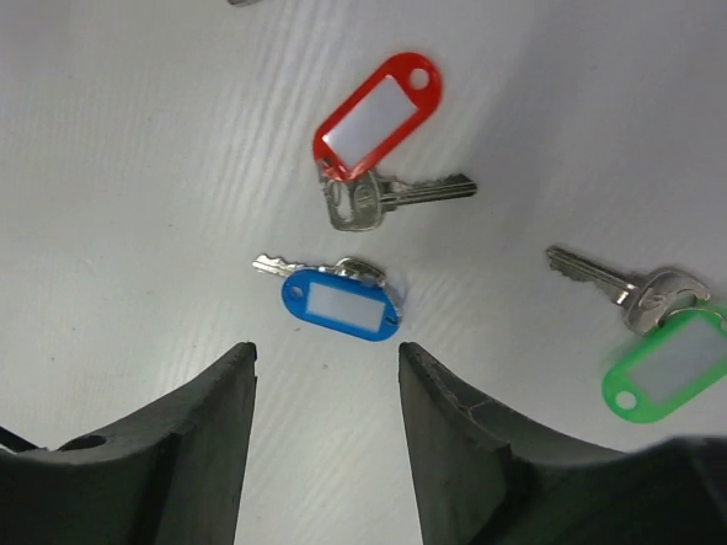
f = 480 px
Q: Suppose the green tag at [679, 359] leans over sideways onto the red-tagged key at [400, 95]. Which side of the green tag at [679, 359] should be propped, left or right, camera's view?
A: Left
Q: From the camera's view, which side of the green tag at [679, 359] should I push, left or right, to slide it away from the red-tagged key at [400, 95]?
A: Left
